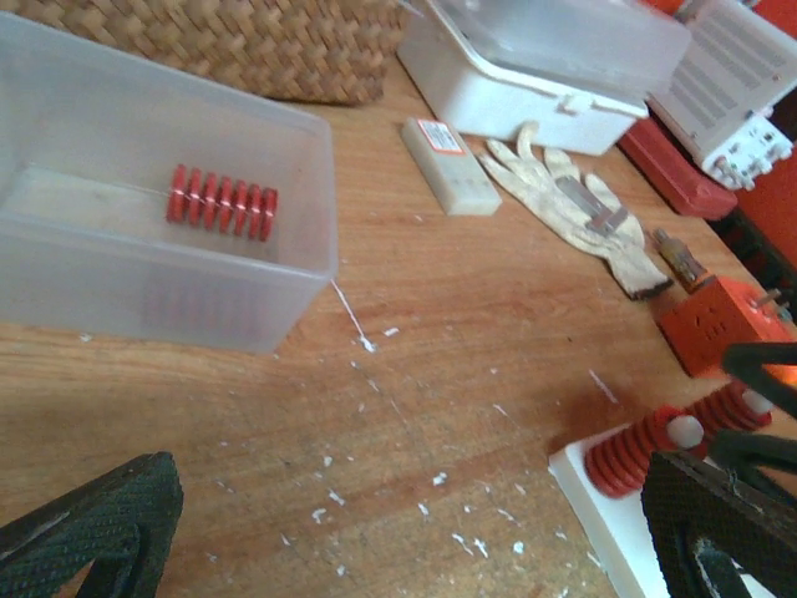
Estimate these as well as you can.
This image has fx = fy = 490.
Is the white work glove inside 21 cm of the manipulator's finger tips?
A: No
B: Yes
A: No
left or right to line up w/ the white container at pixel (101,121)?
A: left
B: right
A: left
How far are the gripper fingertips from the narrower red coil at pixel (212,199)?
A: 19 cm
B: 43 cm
A: 19 cm
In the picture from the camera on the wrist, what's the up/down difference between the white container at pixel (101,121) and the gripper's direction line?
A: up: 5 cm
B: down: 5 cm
A: up: 5 cm
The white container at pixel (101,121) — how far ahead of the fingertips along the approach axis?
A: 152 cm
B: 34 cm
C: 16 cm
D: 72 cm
C: 16 cm
